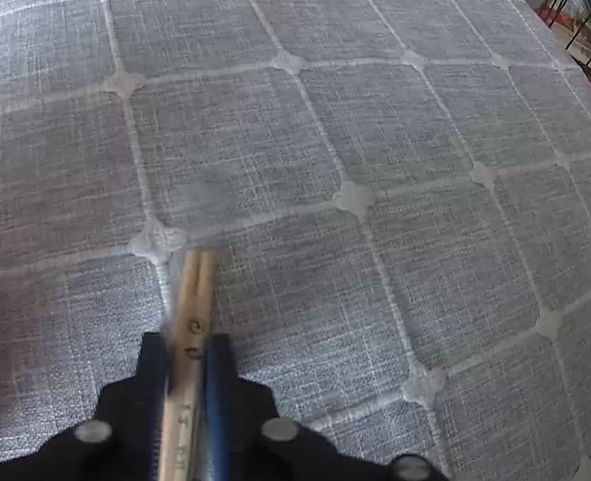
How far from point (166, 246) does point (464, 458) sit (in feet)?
0.411

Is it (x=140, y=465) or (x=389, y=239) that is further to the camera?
(x=389, y=239)

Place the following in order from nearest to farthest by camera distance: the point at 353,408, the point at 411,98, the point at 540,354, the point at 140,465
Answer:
the point at 140,465 < the point at 353,408 < the point at 540,354 < the point at 411,98

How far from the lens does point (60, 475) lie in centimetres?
5.8

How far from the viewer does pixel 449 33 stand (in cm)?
22.7

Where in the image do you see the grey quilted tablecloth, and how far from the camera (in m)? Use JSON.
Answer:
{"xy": [342, 113], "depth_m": 0.175}

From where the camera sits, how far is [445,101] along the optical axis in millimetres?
198

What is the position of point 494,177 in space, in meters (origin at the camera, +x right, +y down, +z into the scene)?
(0.094, -0.028, 0.185)

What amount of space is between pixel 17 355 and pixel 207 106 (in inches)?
4.44

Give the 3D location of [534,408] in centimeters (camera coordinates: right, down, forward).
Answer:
(9.9, 6.3, 14.3)

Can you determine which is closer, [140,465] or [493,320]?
[140,465]

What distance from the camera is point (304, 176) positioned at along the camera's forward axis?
0.157 metres

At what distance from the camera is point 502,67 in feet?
0.747

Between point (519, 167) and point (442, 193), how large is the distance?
59 mm

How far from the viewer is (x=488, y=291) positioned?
0.158 m

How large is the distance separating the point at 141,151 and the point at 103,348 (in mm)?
70

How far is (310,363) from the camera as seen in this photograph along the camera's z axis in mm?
130

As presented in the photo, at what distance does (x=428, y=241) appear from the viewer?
0.524 feet
